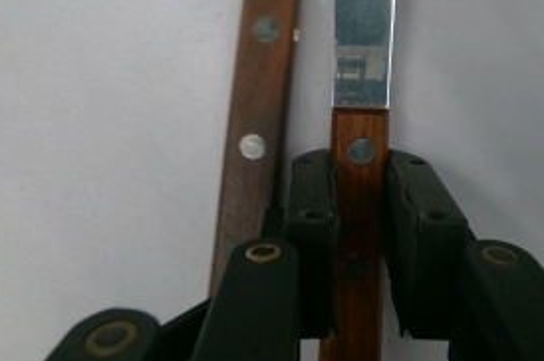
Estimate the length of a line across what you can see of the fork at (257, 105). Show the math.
Real span: about 1.2 cm
Edges: (231, 102), (285, 109)
Apparent span = sqrt((285 - 231)^2 + (109 - 102)^2) = 54 px
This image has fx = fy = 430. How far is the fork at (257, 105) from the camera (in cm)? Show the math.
Distance from the camera = focal length * real span / apparent span = 430 * 1.2 / 54 = 9.6 cm
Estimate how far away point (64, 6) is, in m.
0.10
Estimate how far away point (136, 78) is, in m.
0.11
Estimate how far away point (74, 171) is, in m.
0.11
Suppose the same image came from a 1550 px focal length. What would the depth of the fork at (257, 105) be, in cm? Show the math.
Distance from the camera = focal length * real span / apparent span = 1550 * 1.2 / 54 = 34.4 cm
